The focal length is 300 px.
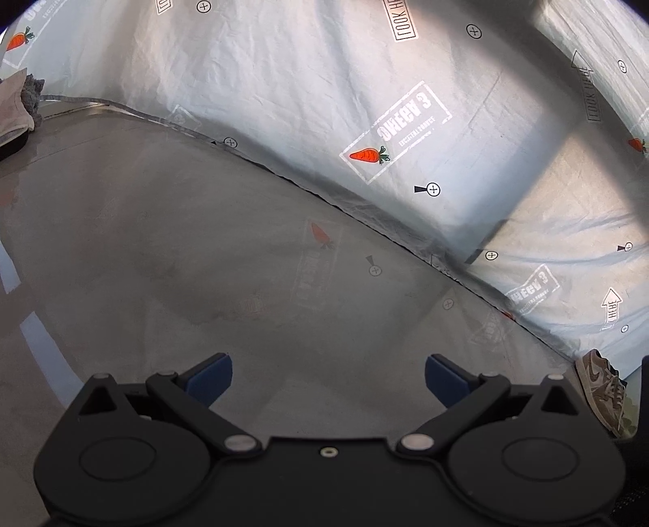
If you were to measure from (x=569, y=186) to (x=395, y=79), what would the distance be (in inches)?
15.72

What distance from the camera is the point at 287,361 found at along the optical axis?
25.2 cm

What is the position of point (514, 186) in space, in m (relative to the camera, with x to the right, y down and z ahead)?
(0.354, -0.184, 0.482)

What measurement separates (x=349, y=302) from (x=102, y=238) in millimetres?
285

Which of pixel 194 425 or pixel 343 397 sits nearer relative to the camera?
pixel 194 425

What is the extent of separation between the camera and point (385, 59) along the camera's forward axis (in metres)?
0.42

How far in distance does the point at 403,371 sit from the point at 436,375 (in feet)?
0.63

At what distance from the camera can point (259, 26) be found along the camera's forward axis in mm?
407

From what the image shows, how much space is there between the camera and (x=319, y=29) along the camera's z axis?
1.329 feet

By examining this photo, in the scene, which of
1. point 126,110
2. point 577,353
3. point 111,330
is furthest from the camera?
point 577,353

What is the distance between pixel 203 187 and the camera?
38.7 centimetres

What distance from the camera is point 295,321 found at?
0.29 m

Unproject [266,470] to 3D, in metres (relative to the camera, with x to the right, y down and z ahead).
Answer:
(-0.013, 0.038, 0.052)

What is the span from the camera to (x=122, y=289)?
0.21 meters

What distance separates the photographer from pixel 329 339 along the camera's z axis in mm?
295

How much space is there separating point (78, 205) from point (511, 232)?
0.72m

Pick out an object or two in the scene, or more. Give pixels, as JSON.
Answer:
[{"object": "brown-and-tan sneaker", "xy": [600, 389]}]

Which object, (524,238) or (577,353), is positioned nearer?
(524,238)
